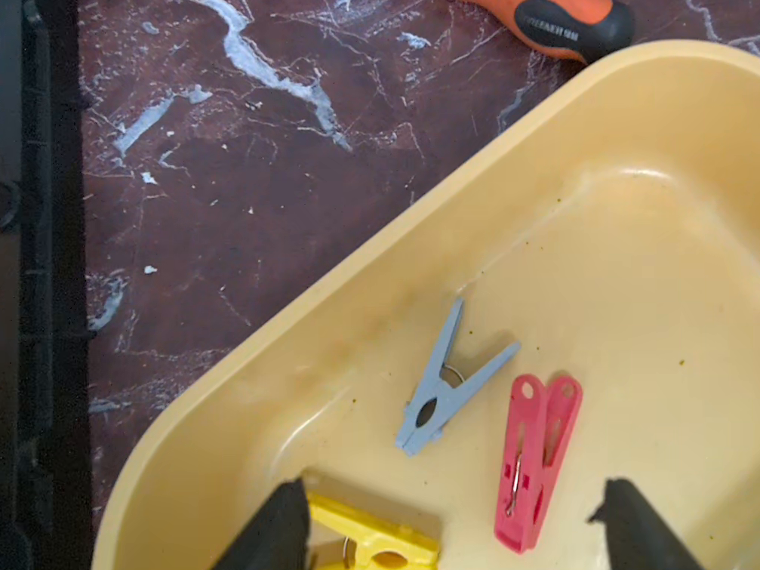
Query: What's the z-distance of the grey peg @ column 450, row 377 from the camera (millimeters)? Just the number.
Result: 196
Query: What's the z-distance of the flat red peg @ column 532, row 462 from the camera (millimeters)? Just the number.
Result: 178
Query: What's the z-distance of the yellow plastic tub @ column 718, row 99 from the camera (millimeters)? Just the number.
Result: 171
Query: What's the z-distance of the yellow peg @ column 374, row 543 from the camera (millimeters)? Just the number.
Result: 175
Query: Is the breadth of the flat red peg @ column 532, row 462 smaller than 10 mm? Return a boolean.
Result: false
